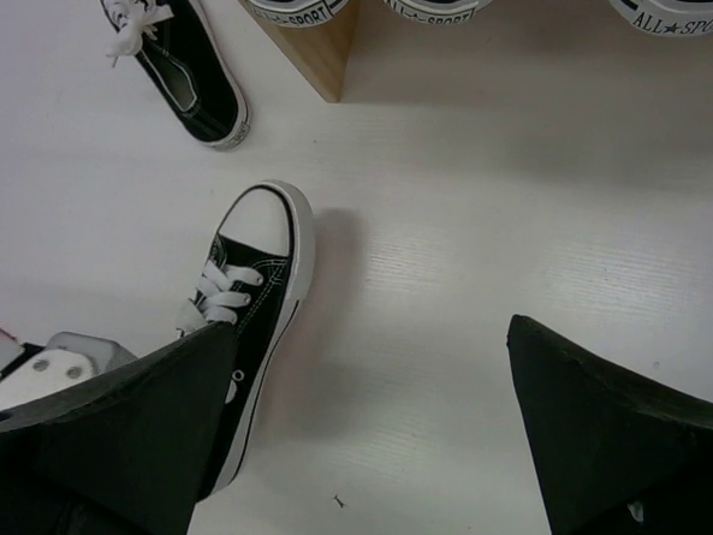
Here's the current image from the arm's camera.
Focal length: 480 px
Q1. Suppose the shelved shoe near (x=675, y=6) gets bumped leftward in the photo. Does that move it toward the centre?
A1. Yes

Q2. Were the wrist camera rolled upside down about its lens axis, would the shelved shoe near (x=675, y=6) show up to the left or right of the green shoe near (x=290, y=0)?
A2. Left

